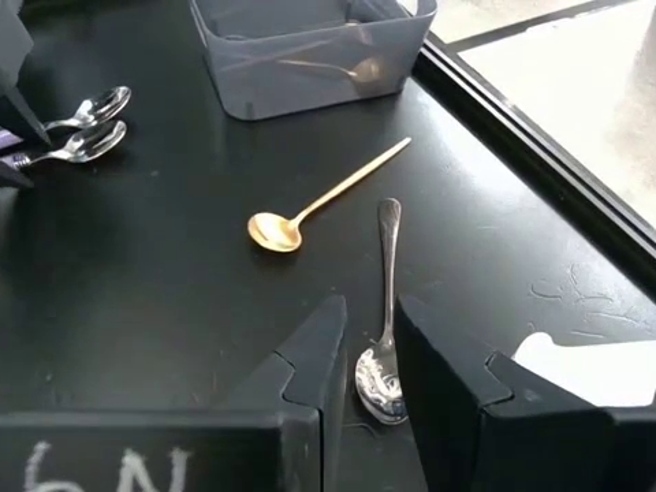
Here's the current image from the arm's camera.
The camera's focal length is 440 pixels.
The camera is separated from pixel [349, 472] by 9.8 inches.
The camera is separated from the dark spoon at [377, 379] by 10.4 inches.
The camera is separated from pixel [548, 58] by 75.9 inches.
